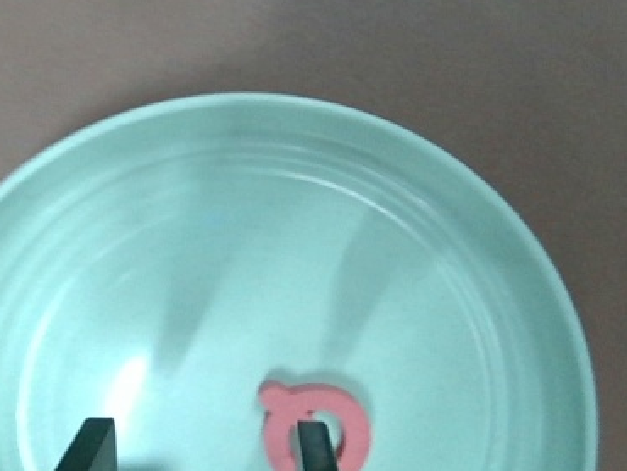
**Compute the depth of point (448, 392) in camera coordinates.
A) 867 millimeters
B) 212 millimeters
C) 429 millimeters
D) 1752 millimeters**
B

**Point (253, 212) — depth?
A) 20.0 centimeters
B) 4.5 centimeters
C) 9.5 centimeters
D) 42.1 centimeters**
A

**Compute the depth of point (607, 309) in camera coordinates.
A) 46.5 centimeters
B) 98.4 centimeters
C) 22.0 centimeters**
C

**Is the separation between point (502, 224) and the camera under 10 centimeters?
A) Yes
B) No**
B

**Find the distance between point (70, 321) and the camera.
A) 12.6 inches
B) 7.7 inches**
B

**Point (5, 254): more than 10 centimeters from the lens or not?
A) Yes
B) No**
A

